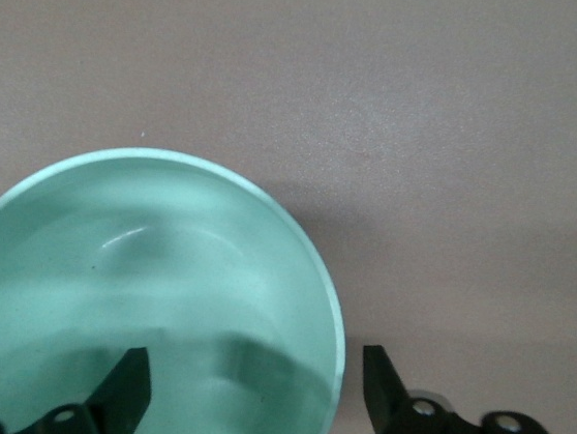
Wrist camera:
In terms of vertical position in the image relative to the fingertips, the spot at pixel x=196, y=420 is further down.
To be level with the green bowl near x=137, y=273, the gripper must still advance 1.4 centimeters.
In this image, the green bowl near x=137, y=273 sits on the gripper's left.
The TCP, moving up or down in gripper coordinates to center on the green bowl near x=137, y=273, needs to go 3.2 centimeters up.
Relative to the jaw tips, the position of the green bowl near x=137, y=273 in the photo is higher.
